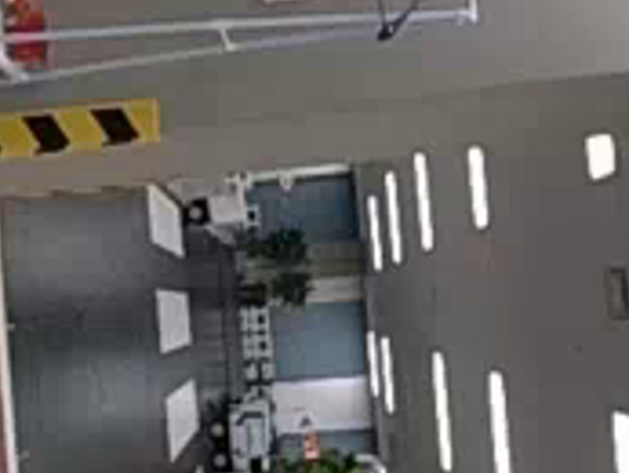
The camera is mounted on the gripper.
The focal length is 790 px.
- the spot at <223, 452> depth (from camera): 930 cm
- the spot at <627, 231> camera distance: 390 cm
- camera range to the spot at <579, 9>: 208 cm
- nearer of the spot at <136, 463> and the spot at <452, 110>: the spot at <452, 110>
- sensor-to-spot at <536, 340> distance: 535 cm
- depth to the spot at <598, 238>: 427 cm
- measured distance the spot at <136, 463> to the spot at <598, 238>: 315 cm
